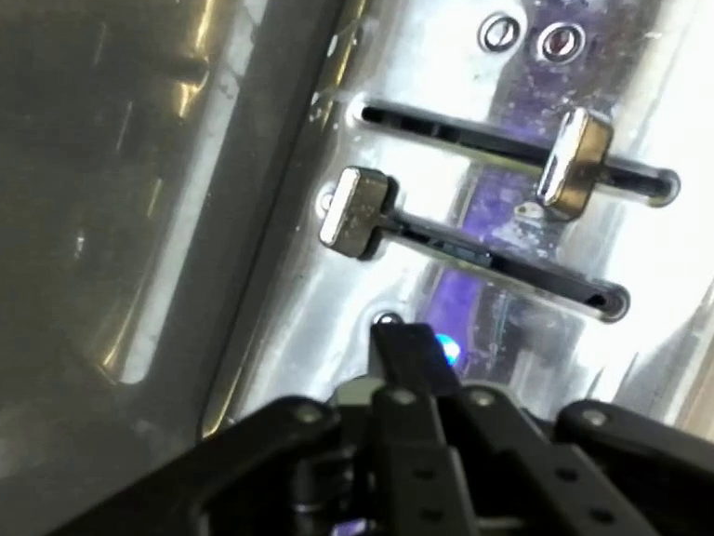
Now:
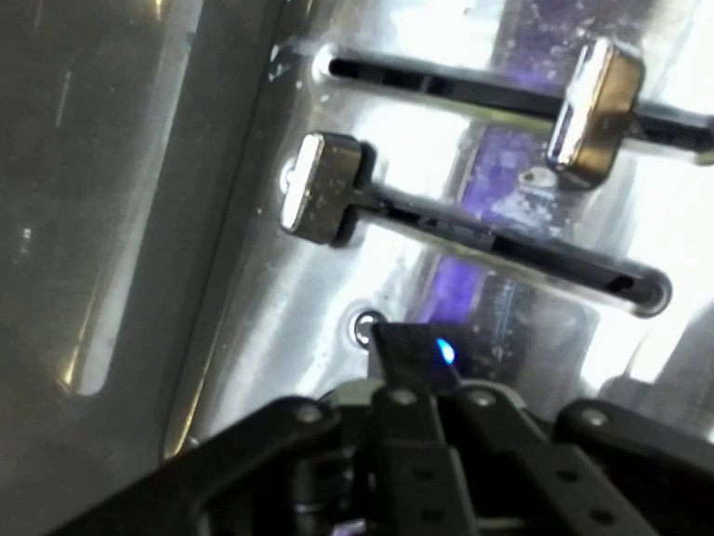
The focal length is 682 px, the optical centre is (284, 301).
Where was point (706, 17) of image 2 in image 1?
[660, 93]
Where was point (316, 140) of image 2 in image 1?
[353, 173]
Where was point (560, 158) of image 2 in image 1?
[546, 196]
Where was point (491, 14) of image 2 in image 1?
[494, 80]
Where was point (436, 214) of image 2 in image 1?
[445, 236]
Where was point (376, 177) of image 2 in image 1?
[397, 204]
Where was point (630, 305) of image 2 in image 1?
[597, 313]
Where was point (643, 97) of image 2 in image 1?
[611, 152]
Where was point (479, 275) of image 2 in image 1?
[479, 286]
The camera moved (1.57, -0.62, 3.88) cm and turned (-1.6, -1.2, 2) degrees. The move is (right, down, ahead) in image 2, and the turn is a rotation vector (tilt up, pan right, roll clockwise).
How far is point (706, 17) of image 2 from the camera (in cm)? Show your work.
Same point in image 1: (660, 93)
Lens distortion: small
Corrected for the turn = (660, 93) rotated by (1.6, 1.2, -2) degrees = (674, 56)
Shift in y = 56 - 17 = 39 px
Pixels from centre = 56 - 301 = -245 px
Depth = (focal length × move down - pixels from centre × move ahead) / shift = (682 × (-0.62) - (-245) × 3.88) / 39 = (-422.84 - (-950.6)) / 39 = 527.76 / 39 = 13.5 cm
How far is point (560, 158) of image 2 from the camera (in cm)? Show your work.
Same point in image 1: (546, 196)
Lens distortion: small
Corrected for the turn = (546, 196) rotated by (1.6, 1.2, -2) degrees = (560, 166)
Shift in y = 166 - 158 = 8 px, too small to triangulate
Estimated depth ≈ 14.2 cm
